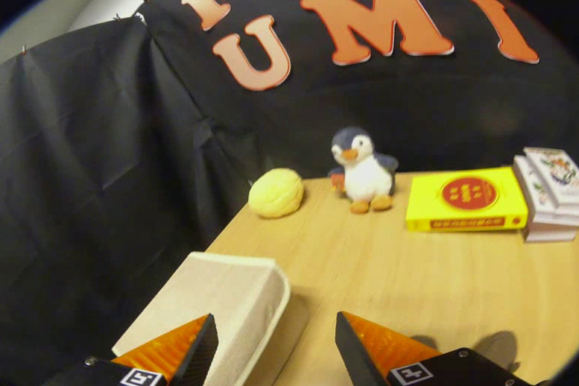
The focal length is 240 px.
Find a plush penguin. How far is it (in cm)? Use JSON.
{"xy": [361, 170], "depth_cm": 58.2}
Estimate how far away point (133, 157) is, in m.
0.88
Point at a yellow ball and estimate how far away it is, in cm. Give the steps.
Pixel: (276, 194)
Edge pixels: (249, 193), (304, 193)
Size in pixels = 304 - 249 = 55 px
True size ≈ 16.8 cm
Distance from the camera = focal length · true size / size in pixels = 240 · 16.8 / 55 = 73.3 cm
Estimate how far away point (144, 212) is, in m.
0.94
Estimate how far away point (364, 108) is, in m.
0.69
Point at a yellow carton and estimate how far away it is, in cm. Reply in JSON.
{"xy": [466, 200], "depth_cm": 38.9}
